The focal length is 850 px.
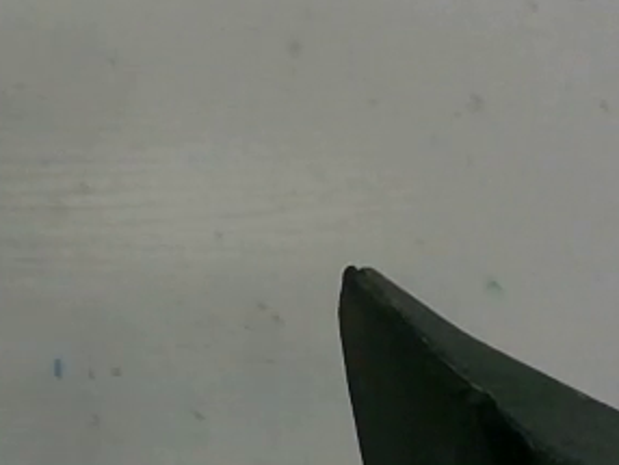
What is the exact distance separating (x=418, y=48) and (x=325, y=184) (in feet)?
0.211

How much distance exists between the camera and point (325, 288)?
29.6 cm

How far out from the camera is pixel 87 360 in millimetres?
263

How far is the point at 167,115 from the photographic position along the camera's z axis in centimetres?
27.6

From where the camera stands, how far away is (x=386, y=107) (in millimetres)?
309

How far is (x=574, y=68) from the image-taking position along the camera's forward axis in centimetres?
34.2

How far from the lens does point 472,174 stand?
0.322 metres

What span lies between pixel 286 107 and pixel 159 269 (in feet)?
0.236

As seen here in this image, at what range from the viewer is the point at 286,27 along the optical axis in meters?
0.294

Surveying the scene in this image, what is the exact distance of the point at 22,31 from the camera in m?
0.257

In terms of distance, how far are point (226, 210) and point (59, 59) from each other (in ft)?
0.244

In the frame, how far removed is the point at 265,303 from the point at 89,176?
7.2cm

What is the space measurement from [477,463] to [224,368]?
0.196 meters

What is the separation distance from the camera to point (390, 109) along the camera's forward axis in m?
0.309

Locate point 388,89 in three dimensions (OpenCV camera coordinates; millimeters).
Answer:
(28, -52, 309)

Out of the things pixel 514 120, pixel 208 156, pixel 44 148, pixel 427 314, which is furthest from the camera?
pixel 514 120

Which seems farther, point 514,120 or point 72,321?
point 514,120

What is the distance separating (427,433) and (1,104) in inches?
7.69

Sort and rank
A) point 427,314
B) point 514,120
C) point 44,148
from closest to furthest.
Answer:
point 427,314, point 44,148, point 514,120

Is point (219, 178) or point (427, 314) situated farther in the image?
point (219, 178)

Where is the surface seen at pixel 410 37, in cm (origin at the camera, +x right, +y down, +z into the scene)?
(3.7, -7.2, 31.4)

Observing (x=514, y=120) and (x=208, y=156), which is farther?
(x=514, y=120)

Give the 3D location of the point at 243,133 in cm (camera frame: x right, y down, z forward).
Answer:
(-2.3, -3.4, 28.6)
